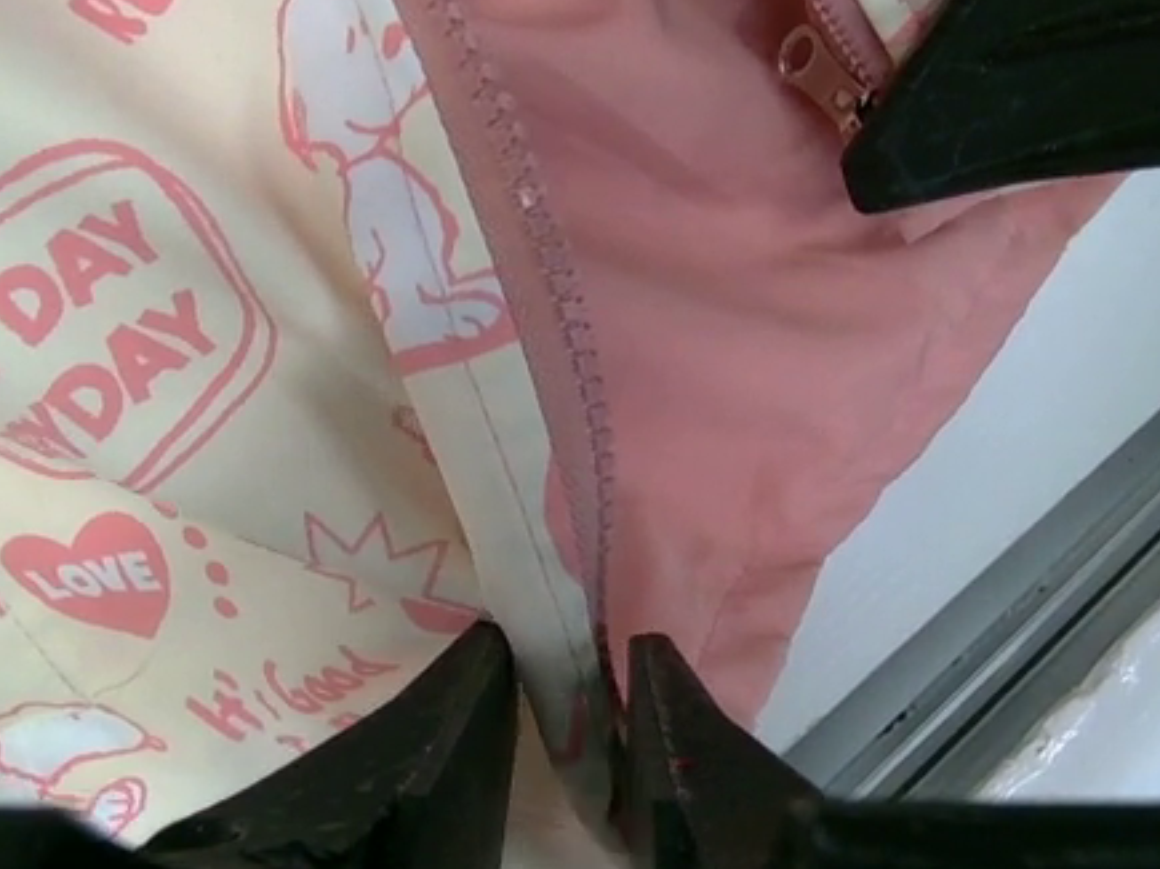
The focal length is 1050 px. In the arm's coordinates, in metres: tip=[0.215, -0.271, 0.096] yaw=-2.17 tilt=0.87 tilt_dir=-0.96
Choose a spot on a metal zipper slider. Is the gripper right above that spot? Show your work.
Metal zipper slider: at (812, 67)
Where the gripper would land: (565, 649)
Error right in the image ≈ 0.069 m
Error up in the image ≈ 0.105 m
Image right, in the arm's axes = (cos(yaw), sin(yaw)) = (cos(-2.17), sin(-2.17)) = (-0.564, -0.826)
Image up, in the arm's axes = (-sin(yaw), cos(yaw)) = (0.826, -0.564)
Move = error right * image right + error up * image up = 0.069 * (-0.564, -0.826) + 0.105 * (0.826, -0.564) = (0.048, -0.116) m
New position = tip + move = (0.215, -0.271) + (0.048, -0.116) = (0.263, -0.387) m
Length of the move = sqrt(0.048^2 + (-0.116)^2) = 0.126 m
Lined up (within 0.02 m)? 0.126 >= 0.02, so no
